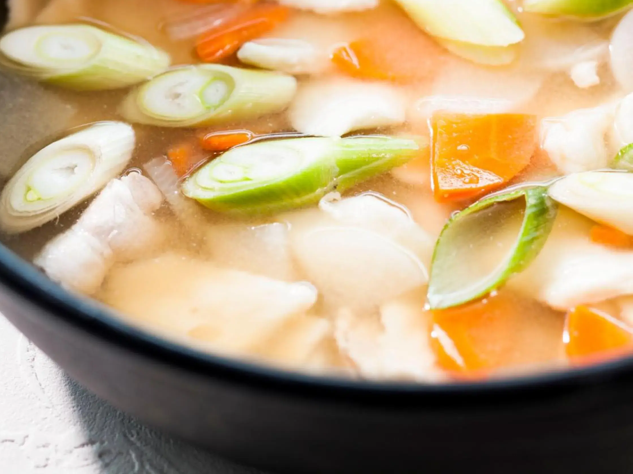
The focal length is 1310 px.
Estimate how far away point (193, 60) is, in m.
0.24
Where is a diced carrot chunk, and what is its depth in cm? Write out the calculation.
Pixel: (391, 52)
Endpoints: (331, 55), (443, 51)
Span in pixels = √((443 - 331)² + (55 - 51)²) = 112 px
True span ≈ 2.1 cm
Depth = focal length · true span / span in pixels = 1310 · 2.1 / 112 = 24.6 cm
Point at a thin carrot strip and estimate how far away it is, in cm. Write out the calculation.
Pixel: (239, 31)
Endpoints: (197, 54), (286, 8)
Span in pixels = √((286 - 197)² + (54 - 8)²) = 100 px
True span ≈ 1.9 cm
Depth = focal length · true span / span in pixels = 1310 · 1.9 / 100 = 24.9 cm
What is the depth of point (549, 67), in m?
0.24
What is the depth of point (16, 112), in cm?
23.8
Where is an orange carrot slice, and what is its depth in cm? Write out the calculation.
Pixel: (496, 334)
Endpoints: (431, 343), (562, 327)
Span in pixels = √((562 - 431)² + (343 - 327)²) = 132 px
True span ≈ 2.0 cm
Depth = focal length · true span / span in pixels = 1310 · 2.0 / 132 = 19.8 cm
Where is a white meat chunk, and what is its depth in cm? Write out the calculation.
Pixel: (206, 303)
Endpoints: (103, 287), (303, 313)
Span in pixels = √((303 - 103)² + (313 - 287)²) = 202 px
True span ≈ 3.2 cm
Depth = focal length · true span / span in pixels = 1310 · 3.2 / 202 = 20.8 cm
